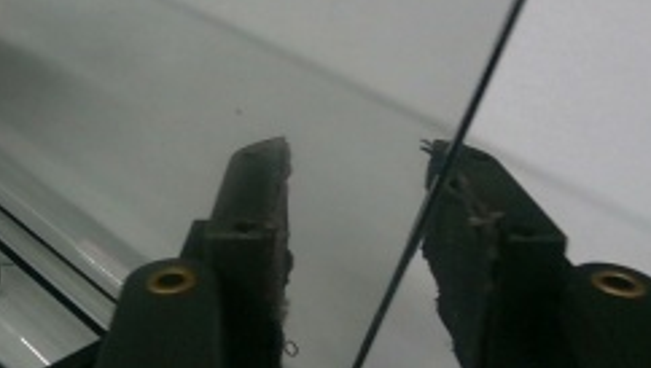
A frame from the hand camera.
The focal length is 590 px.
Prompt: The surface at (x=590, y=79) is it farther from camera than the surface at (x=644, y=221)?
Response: Yes

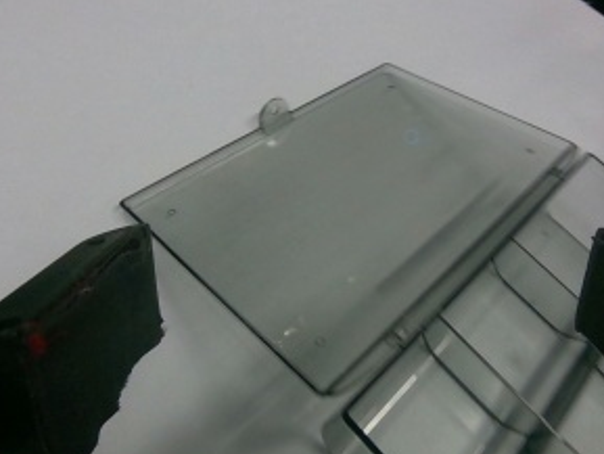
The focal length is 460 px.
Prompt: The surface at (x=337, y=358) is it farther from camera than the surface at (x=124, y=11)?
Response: No

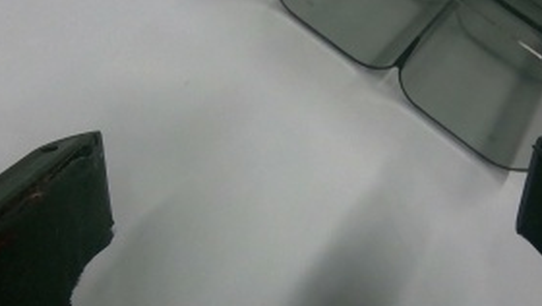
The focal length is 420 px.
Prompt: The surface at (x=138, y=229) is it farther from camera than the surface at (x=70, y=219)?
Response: Yes

